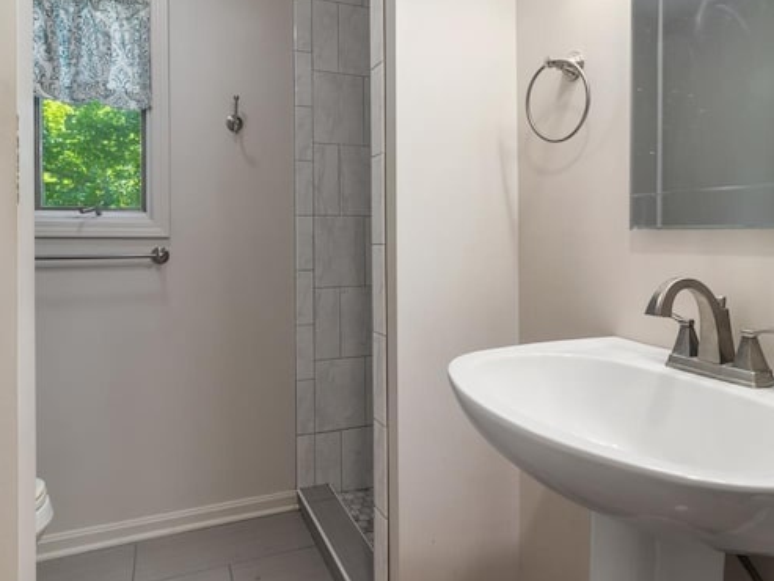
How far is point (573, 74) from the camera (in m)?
1.10
